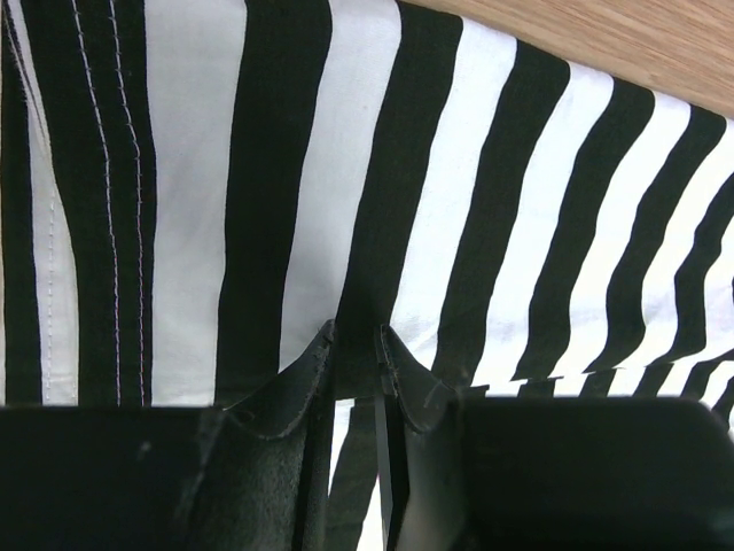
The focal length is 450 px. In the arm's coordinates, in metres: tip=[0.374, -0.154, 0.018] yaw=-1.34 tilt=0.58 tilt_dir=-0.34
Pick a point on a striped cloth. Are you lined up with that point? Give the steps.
Striped cloth: at (233, 175)
Spot straight below the gripper: (356, 330)
Error right in the image ≈ -0.034 m
Error up in the image ≈ 0.053 m
Image right, in the arm's axes = (cos(yaw), sin(yaw)) = (cos(-1.34), sin(-1.34)) = (0.229, -0.973)
Image up, in the arm's axes = (-sin(yaw), cos(yaw)) = (0.973, 0.229)
Move = error right × image right + error up × image up = -0.034 × (0.229, -0.973) + 0.053 × (0.973, 0.229) = (0.044, 0.045) m
Target = tip + move = (0.374, -0.154) + (0.044, 0.045) = (0.418, -0.109) m
Distance to move = √(0.044² + 0.045²) = 0.063 m
Lined up (within 0.02 m)? 0.063 ≥ 0.02, so no
